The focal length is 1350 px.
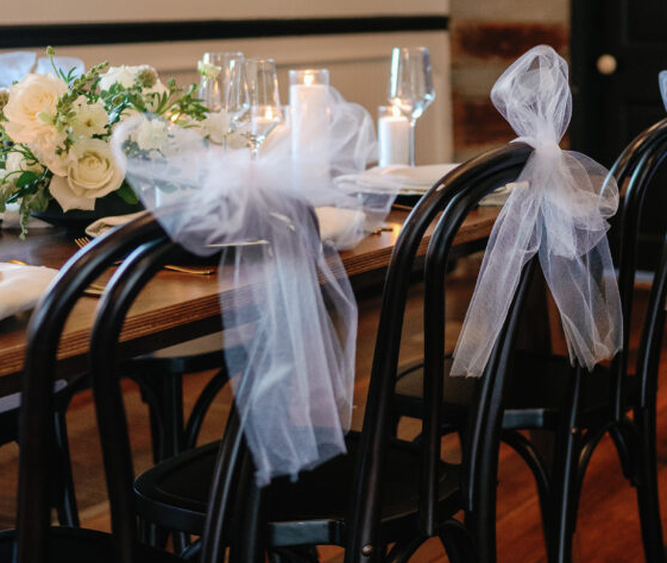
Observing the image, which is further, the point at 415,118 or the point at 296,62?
the point at 296,62

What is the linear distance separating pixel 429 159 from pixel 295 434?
13.2 feet

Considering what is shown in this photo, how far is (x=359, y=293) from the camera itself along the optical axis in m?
5.10

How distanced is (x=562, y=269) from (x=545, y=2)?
146 inches

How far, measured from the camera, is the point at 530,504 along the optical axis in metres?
2.98

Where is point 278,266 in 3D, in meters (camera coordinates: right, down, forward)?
(-0.05, -0.01, 1.30)

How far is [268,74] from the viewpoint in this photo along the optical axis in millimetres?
2060

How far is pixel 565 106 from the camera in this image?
5.22 ft

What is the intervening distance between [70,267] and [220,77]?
0.90 meters

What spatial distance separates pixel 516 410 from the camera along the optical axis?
209 cm

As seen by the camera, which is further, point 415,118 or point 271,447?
point 415,118

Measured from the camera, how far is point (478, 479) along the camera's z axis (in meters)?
1.80

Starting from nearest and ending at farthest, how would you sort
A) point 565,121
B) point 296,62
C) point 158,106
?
point 565,121 → point 158,106 → point 296,62

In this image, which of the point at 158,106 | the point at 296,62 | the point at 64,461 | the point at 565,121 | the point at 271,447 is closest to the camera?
the point at 271,447

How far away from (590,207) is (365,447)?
1.30ft

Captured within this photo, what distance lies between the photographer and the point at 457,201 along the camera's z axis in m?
1.53

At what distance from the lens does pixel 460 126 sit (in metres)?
5.52

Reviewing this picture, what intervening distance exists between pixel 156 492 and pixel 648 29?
390 cm

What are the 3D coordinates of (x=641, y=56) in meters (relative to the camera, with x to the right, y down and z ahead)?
(1.18, -0.86, 5.16)

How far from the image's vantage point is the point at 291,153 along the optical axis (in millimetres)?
1279

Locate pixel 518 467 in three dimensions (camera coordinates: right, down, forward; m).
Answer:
(0.44, 0.44, 3.24)

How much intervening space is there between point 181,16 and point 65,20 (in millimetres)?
500

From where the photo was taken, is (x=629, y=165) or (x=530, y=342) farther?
(x=530, y=342)
